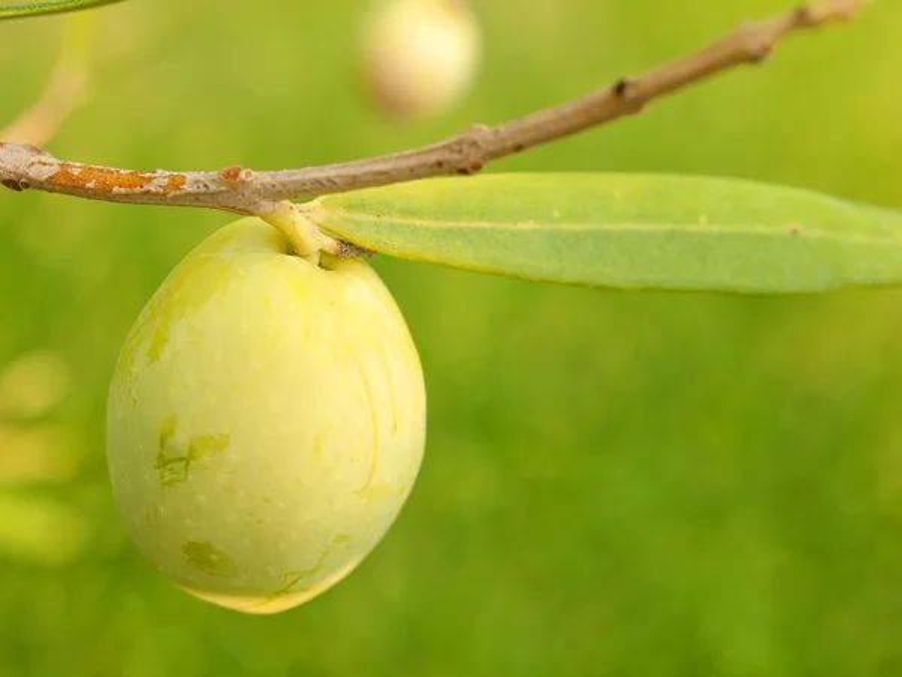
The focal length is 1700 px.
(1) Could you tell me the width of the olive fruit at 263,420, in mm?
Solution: Best guess: 19 millimeters.
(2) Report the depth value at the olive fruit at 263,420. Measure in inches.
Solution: 4.1 inches from the camera.
